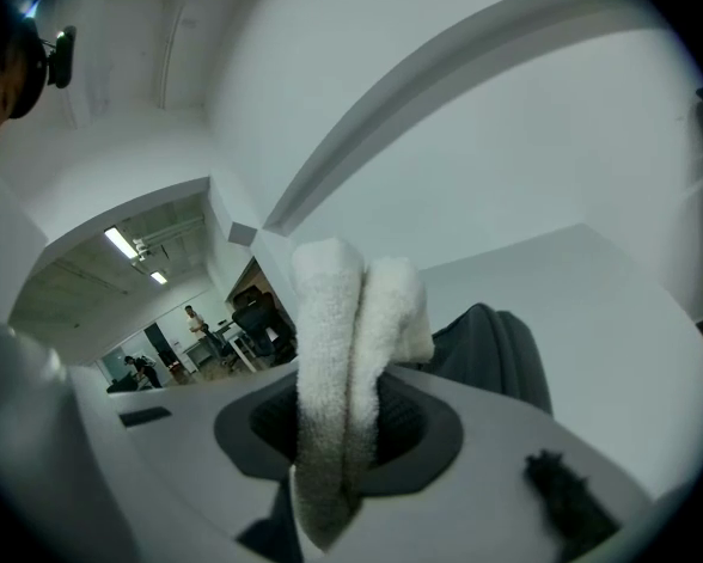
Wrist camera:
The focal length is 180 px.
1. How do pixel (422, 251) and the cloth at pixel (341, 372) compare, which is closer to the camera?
The cloth at pixel (341, 372).
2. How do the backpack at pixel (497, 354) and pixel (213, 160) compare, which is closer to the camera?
The backpack at pixel (497, 354).
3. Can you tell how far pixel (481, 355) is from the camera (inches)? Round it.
5 in.
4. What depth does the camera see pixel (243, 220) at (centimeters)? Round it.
120 cm.
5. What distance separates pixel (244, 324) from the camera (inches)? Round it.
67 in.
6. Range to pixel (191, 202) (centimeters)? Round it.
228 cm.
